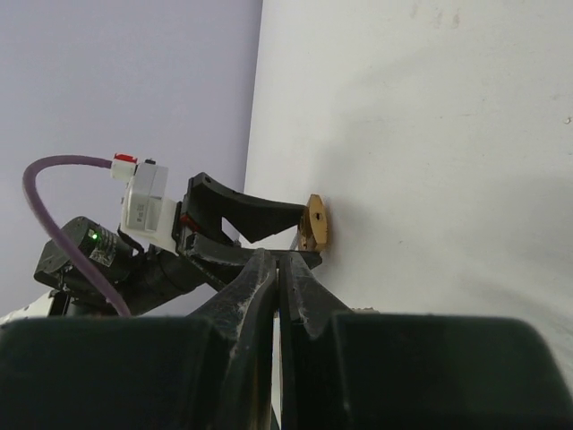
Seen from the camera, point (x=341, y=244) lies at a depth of 12.4 in.
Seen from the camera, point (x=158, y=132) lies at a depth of 30.5 in.
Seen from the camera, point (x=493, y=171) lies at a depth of 6.5 in.
